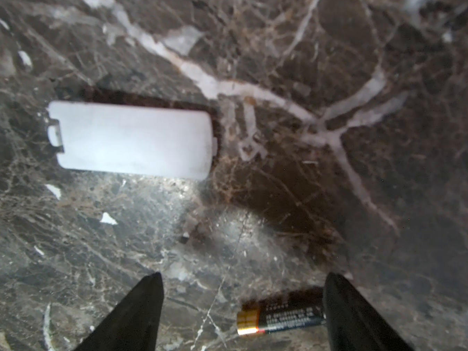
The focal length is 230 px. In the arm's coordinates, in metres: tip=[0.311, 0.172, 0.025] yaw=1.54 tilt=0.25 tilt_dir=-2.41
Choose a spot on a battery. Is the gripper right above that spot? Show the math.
Battery: pixel (293, 310)
Going straight down, the gripper lands at: (243, 265)
Offset right in the image ~ 0.024 m
Offset up in the image ~ -0.016 m
Image right, in the arm's axes = (cos(yaw), sin(yaw)) = (cos(1.54), sin(1.54)) = (0.031, 1.000)
Image up, in the arm's axes = (-sin(yaw), cos(yaw)) = (-1.000, 0.031)
Move = offset right * image right + offset up * image up = 0.024 * (0.031, 1.000) + (-0.016) * (-1.000, 0.031) = (0.017, 0.024) m
Target = tip + move = (0.311, 0.172) + (0.017, 0.024) = (0.328, 0.196) m
Length of the move = sqrt(0.017**2 + 0.024**2) = 0.029 m
Lined up (within 0.02 m)? 0.029 >= 0.02, so no
